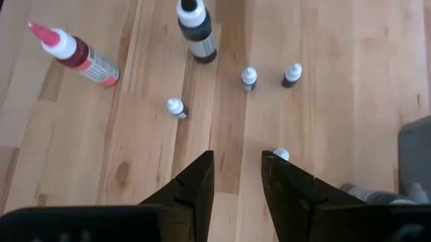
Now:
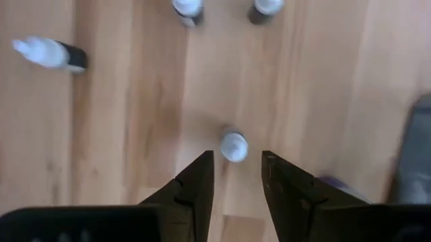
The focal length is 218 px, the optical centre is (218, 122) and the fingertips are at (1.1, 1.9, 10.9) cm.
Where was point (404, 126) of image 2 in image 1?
[397, 147]
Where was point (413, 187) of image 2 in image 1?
[414, 189]
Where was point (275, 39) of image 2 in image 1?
[299, 96]
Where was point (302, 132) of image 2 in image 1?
[324, 153]
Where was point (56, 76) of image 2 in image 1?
[169, 121]
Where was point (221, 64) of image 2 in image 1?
[267, 112]
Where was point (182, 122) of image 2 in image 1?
[244, 148]
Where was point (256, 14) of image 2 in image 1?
[286, 82]
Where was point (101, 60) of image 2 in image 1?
[195, 111]
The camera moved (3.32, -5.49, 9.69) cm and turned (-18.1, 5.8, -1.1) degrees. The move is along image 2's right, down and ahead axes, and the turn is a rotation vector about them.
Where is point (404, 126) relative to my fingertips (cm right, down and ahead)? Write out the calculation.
Match in image 1: (397, 147)
Lens distortion: small
Without the rotation = (397, 147) rotated by (18.1, -5.8, 1.1) degrees = (365, 81)
Disparity in y = 81 - 126 = -45 px
Pixels from centre = 81 - 122 = -41 px
Depth = (focal length * move down - pixels from centre * move ahead) / disparity = (218 * (-5.49) - (-41) * 9.69) / (-45) = (-1196.82 - (-397.29)) / (-45) = -799.53 / (-45) = 17.8 cm
Right of the camera = (x - centre x) * depth / focal length = (404 - 218) * 17.8 / 218 = 15.2 cm
Down from the camera = (y - centre y) * depth / focal length = (126 - 122) * 17.8 / 218 = 0.3 cm
From the fingertips = (right, down, depth) - fingertips = (15.2, 0.3, 17.8) - (1.1, 1.9, 10.9) = (14.1, -1.6, 6.9) cm
Is that point where the fingertips would close? no
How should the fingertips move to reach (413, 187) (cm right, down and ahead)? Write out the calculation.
Match in image 1: (414, 189)
Lens distortion: small
Without the rotation = (414, 189) rotated by (18.1, -5.8, 1.1) degrees = (370, 119)
Disparity in y = 119 - 187 = -68 px
Pixels from centre = 119 - 122 = -3 px
Depth = (focal length * move down - pixels from centre * move ahead) / disparity = (218 * (-5.49) - (-3) * 9.69) / (-68) = (-1196.82 - (-29.07)) / (-68) = -1167.75 / (-68) = 17.2 cm
Right of the camera = (x - centre x) * depth / focal length = (413 - 218) * 17.2 / 218 = 15.4 cm
Down from the camera = (y - centre y) * depth / focal length = (187 - 122) * 17.2 / 218 = 5.1 cm
From the fingertips = (right, down, depth) - fingertips = (15.4, 5.1, 17.2) - (1.1, 1.9, 10.9) = (14.3, 3.2, 6.3) cm
Is that point where the fingertips would close? no
